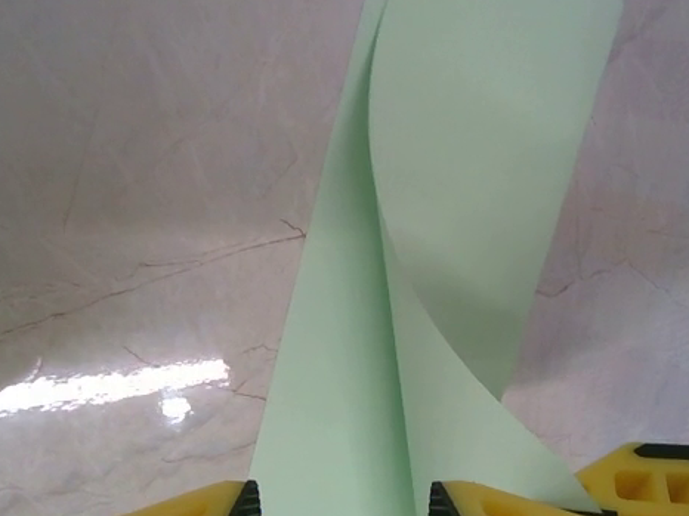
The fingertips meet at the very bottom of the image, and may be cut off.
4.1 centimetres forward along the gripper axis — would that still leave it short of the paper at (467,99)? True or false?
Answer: true
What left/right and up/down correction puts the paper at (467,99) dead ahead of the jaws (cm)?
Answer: right 3.3 centimetres / up 5.1 centimetres
